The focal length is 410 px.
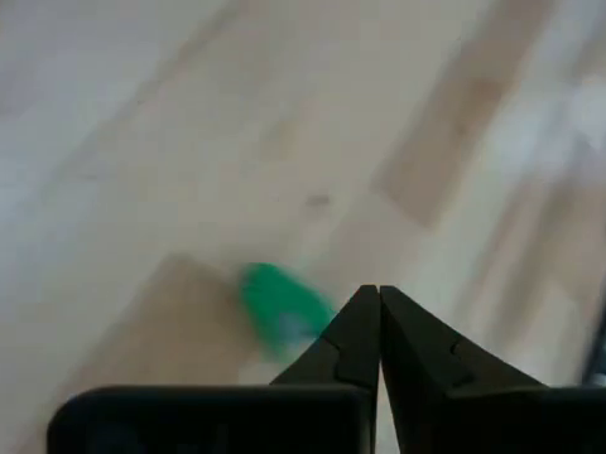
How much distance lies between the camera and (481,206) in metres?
0.212

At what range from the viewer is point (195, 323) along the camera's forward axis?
0.498 ft

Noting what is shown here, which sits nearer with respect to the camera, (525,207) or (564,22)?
(525,207)

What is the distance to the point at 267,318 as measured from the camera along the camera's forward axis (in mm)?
153

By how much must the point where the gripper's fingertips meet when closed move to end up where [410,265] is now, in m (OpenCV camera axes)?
(0.031, -0.002, 0.083)

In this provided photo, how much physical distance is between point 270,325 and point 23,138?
10.1 cm

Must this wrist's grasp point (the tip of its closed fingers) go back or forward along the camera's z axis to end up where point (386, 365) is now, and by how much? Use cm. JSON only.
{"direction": "back", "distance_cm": 1.9}

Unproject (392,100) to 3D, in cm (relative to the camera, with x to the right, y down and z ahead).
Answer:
(4.3, -6.1, 19.4)

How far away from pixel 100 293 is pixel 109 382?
0.097ft

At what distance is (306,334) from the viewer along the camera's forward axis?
15.4 centimetres

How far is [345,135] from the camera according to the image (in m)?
0.183

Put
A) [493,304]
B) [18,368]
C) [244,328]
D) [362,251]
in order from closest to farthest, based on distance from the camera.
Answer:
[18,368] < [244,328] < [362,251] < [493,304]

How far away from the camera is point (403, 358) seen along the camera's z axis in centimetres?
7.7

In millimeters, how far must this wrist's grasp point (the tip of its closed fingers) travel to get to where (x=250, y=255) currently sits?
68

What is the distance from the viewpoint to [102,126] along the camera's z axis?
145 mm

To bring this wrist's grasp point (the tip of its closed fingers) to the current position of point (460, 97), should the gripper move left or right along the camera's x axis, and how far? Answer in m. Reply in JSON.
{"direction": "right", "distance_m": 0.063}

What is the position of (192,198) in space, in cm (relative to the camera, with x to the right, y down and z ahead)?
(-4.0, -1.0, 15.5)

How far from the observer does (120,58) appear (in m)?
0.149

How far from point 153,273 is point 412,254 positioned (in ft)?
0.371

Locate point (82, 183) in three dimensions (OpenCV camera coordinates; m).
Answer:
(-0.072, -0.014, 0.142)

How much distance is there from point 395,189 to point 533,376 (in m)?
0.138

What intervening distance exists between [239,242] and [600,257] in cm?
24.1

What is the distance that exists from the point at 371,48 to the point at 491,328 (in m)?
0.156

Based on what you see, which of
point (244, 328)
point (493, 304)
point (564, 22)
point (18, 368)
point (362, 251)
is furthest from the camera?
point (564, 22)

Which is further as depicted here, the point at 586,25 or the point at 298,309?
the point at 586,25

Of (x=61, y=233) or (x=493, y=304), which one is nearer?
(x=61, y=233)

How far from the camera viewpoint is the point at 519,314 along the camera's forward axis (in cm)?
21.8
